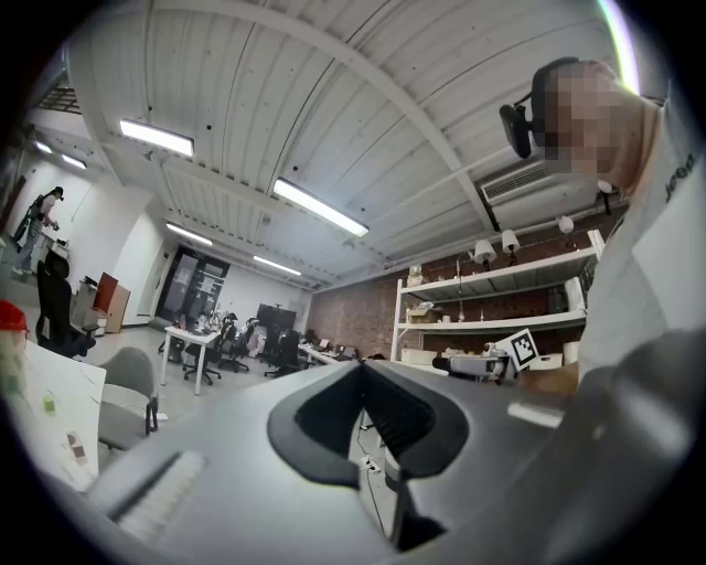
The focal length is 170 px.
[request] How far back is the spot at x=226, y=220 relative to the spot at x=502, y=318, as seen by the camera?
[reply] approximately 1.33 m
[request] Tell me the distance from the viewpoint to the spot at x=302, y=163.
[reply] approximately 1.63 m
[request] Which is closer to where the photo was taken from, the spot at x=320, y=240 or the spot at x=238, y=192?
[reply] the spot at x=238, y=192
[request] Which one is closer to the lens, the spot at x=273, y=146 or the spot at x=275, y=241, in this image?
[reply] the spot at x=273, y=146
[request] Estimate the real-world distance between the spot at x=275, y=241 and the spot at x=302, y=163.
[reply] approximately 2.26 m
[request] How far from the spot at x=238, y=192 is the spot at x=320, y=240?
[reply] approximately 1.66 m
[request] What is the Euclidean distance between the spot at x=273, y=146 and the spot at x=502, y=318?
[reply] approximately 3.16 m
